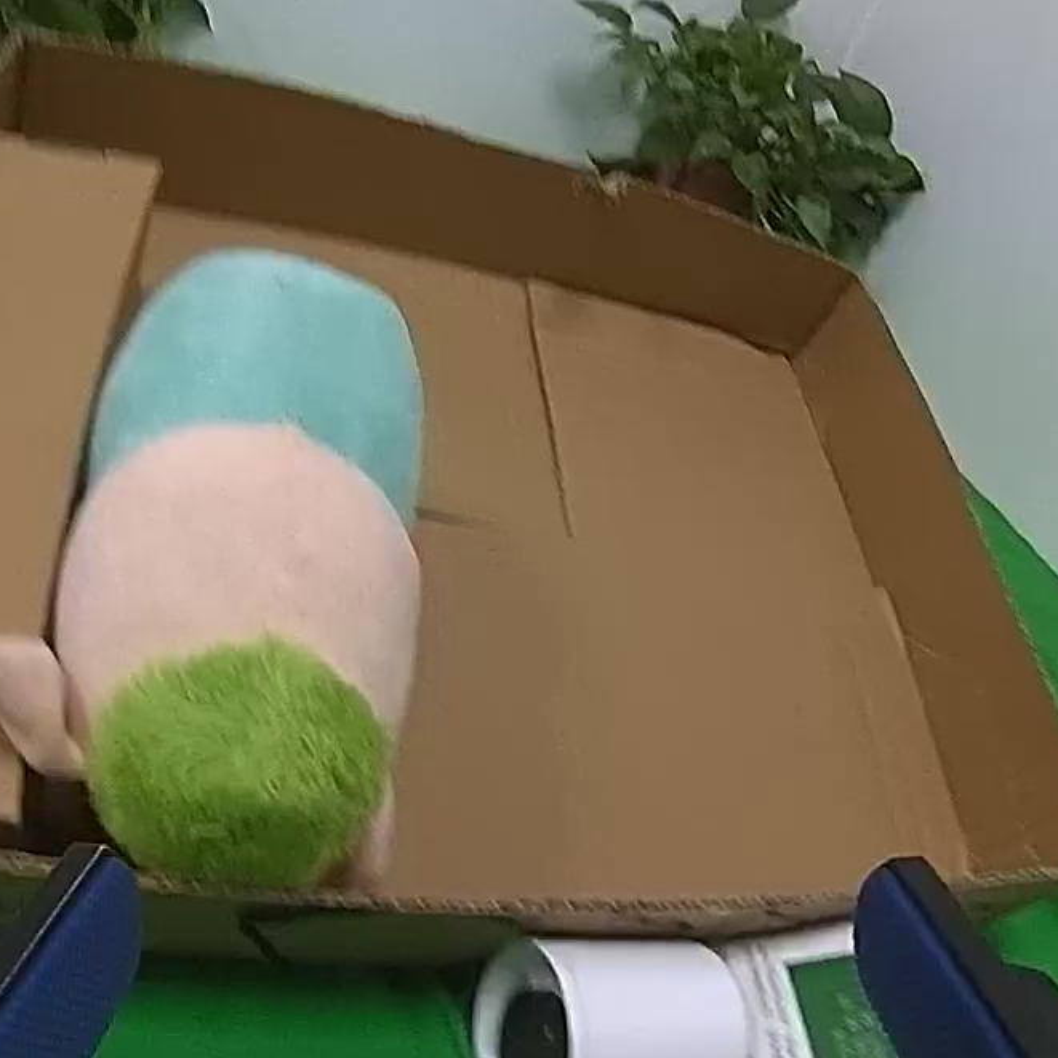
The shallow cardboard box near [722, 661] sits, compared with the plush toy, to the right in the photo.
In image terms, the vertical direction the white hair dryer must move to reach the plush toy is up.
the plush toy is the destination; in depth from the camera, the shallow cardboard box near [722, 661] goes closer
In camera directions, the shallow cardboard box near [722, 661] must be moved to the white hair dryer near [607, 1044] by 7 cm to the left, 8 cm down and 17 cm back.
